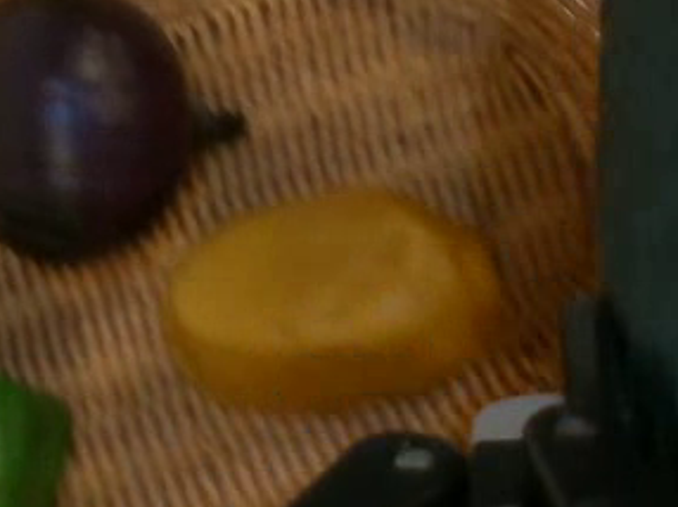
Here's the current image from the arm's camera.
Q1. Say whether pixel (224, 482) is located less than 0.6 m from the camera that shot this. Answer yes or no.
A1. Yes

Q2. Please determine whether pixel (193, 278) is closer to the camera than pixel (36, 356). Answer yes or no.
A2. Yes

Q3. Which one is more in the foreground, pixel (389, 287) or pixel (124, 306)?
A3. Pixel (389, 287) is closest.

Q4. How far does the camera sit from pixel (72, 233) in meters?
A4. It's 0.400 m away.

Q5. Let me check the distance from pixel (224, 482) to pixel (551, 122). Report lengths in meters.
A5. They're about 0.143 m apart.

